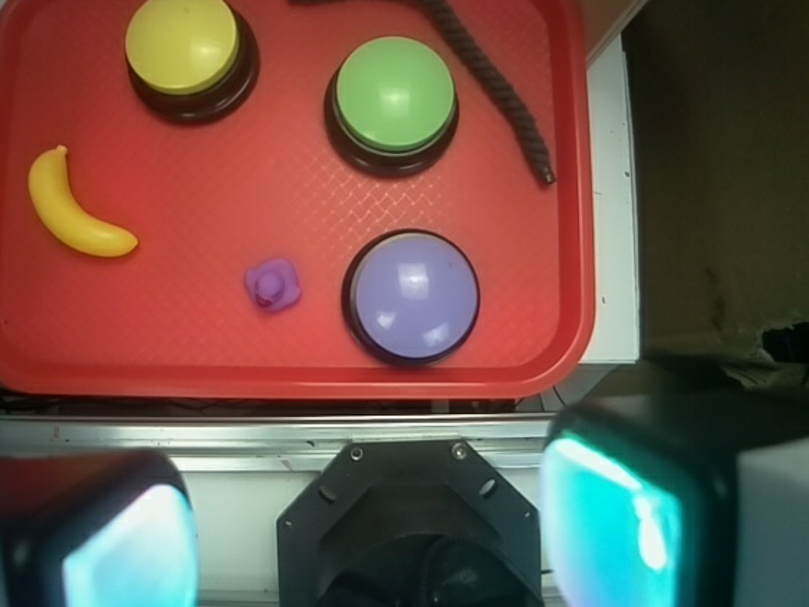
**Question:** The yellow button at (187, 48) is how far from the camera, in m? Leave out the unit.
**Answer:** 0.280

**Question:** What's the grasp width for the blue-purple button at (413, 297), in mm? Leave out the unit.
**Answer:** 75

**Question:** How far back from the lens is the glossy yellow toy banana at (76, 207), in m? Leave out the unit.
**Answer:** 0.293

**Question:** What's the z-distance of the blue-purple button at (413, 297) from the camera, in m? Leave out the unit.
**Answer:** 0.275

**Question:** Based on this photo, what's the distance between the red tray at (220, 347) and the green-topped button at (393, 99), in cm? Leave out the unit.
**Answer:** 18.6

